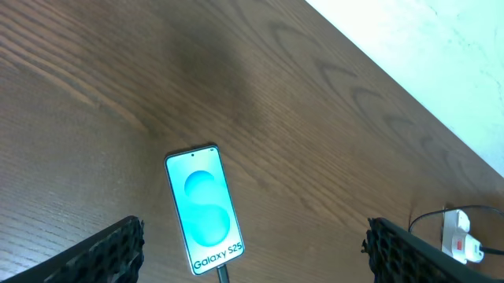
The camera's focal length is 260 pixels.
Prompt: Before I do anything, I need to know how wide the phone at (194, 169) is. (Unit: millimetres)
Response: Approx. 68mm.

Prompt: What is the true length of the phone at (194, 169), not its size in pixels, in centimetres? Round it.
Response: Approx. 14cm.

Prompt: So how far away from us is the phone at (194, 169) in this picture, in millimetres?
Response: Approx. 315mm.

